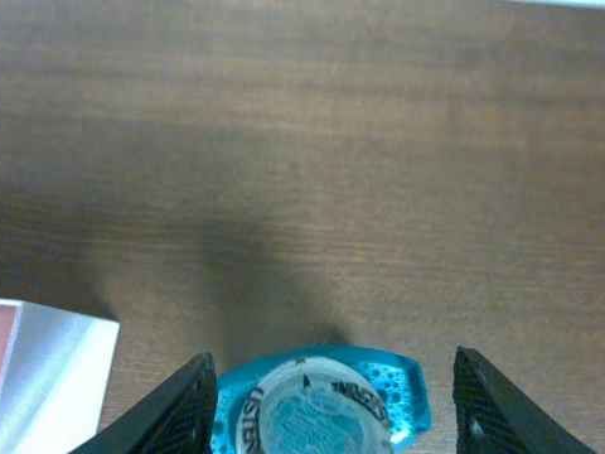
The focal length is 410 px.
### What's the distance from my viewpoint to the surface at (536,77)?
1: 1.032 m
2: 0.470 m
3: 0.317 m
4: 0.696 m
3: 0.317 m

### What's the distance from my viewpoint to the surface at (337,207)?
1: 0.141 m
2: 0.281 m
2: 0.281 m

### What's the distance from my viewpoint to the surface at (299,344)?
1: 0.488 m
2: 0.253 m
2: 0.253 m

### What's the distance from my viewpoint to the surface at (489,136)?
1: 0.300 m
2: 0.496 m
1: 0.300 m

### What's the distance from my viewpoint to the surface at (209,37)?
1: 0.612 m
2: 1.155 m
3: 0.172 m
4: 0.325 m
4: 0.325 m

### What's the distance from my viewpoint to the surface at (414,204)?
1: 0.399 m
2: 0.564 m
3: 0.199 m
4: 0.282 m
4: 0.282 m

### Where along the depth axis is the surface at (410,313), counting from the camera?
1: 0.259 m
2: 0.124 m
1: 0.259 m

### Taking depth into account, what's the distance between the surface at (536,77) and the surface at (337,207)?
1: 0.124 m
2: 0.078 m
3: 0.198 m
4: 0.316 m
3: 0.198 m

